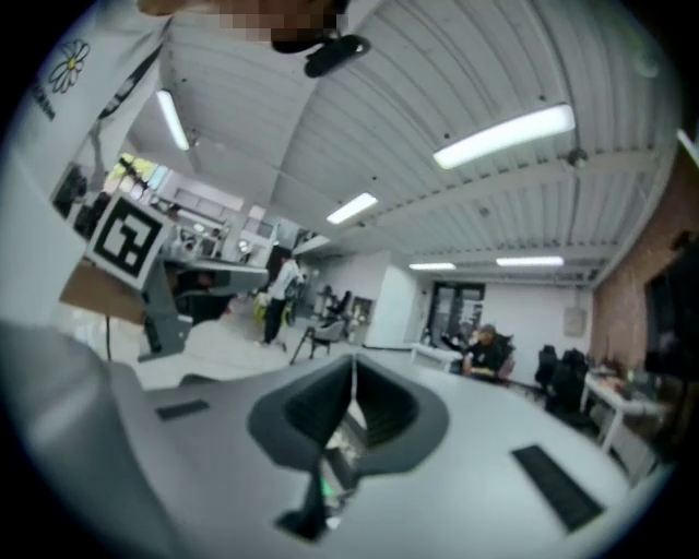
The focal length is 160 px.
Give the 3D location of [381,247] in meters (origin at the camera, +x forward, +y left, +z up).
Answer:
(4.834, -0.843, 0.862)

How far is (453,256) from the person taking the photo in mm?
3761

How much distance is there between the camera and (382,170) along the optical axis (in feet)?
6.831

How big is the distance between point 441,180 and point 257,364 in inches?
137.06

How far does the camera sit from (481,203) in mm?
1987

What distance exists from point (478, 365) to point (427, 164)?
2.606m

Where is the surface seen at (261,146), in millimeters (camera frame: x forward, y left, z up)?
(1985, 1440, 2027)

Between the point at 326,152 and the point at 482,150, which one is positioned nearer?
the point at 482,150

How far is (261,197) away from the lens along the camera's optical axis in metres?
3.628

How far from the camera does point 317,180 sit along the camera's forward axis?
8.731ft

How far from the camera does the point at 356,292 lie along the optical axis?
5.152 m

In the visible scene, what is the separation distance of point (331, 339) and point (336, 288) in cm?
393.6

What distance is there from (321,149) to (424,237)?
280.2 centimetres

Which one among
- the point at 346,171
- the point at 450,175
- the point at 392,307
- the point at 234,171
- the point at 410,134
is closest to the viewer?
the point at 410,134

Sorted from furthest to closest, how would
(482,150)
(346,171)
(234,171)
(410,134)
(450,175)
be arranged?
(234,171)
(346,171)
(450,175)
(410,134)
(482,150)

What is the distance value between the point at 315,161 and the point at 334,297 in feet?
14.443

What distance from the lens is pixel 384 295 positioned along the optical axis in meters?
4.462

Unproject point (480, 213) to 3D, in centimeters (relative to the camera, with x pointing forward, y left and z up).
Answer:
(218.0, -204.0, 101.2)

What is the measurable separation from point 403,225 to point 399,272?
1712 millimetres

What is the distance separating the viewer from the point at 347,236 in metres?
4.334

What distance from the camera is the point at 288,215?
402.9 cm

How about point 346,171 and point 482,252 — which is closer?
point 346,171

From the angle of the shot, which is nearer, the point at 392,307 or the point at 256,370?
the point at 256,370
